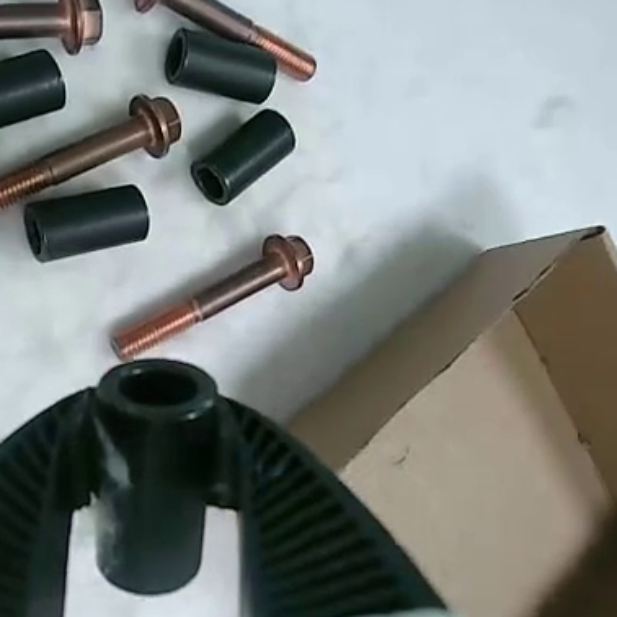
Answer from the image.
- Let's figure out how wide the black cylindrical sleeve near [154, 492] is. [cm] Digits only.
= 1.9
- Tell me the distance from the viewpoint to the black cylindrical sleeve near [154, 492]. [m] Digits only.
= 0.120
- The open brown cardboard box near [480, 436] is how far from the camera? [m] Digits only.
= 0.295
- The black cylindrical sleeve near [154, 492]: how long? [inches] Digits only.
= 1.6
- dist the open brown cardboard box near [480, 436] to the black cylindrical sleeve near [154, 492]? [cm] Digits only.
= 21.2
